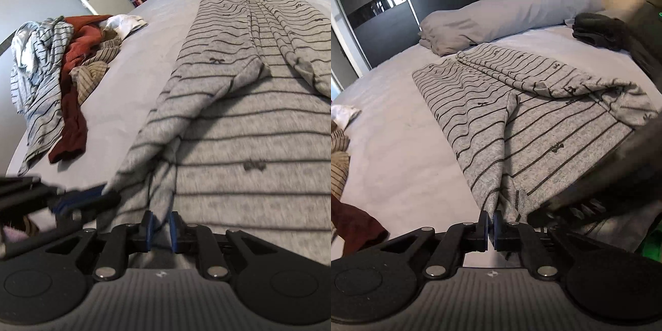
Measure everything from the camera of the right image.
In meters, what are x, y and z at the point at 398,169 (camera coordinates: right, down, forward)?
(-0.156, 0.005, 0.277)

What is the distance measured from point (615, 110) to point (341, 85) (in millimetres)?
4104

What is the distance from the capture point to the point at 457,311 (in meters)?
0.043

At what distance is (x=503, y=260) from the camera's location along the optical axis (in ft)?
0.538

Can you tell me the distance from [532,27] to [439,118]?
72.7 centimetres

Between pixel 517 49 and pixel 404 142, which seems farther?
pixel 517 49

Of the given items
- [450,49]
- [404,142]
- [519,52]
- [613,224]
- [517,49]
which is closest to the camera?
[613,224]

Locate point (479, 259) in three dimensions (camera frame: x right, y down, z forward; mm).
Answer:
(-17, 92, 170)

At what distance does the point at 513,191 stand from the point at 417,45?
149.5 centimetres

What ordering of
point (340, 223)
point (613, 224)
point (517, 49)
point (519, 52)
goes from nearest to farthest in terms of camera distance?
point (613, 224) → point (340, 223) → point (519, 52) → point (517, 49)

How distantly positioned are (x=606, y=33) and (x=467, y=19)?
585 mm

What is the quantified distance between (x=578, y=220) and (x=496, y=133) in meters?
0.142

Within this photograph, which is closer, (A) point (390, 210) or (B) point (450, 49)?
(A) point (390, 210)

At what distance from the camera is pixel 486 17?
0.633 metres

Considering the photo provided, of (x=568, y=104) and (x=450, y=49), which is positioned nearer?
(x=568, y=104)

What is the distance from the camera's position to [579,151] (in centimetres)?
22.1

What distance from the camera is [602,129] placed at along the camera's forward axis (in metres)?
0.234

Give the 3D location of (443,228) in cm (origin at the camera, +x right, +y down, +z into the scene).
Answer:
(-6.0, 7.0, 19.9)

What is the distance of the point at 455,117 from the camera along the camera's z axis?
288mm

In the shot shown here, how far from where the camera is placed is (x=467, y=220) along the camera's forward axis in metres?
0.199

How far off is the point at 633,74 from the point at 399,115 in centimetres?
58.0

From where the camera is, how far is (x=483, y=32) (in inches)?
24.91

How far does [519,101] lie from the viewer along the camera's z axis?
1.000 ft
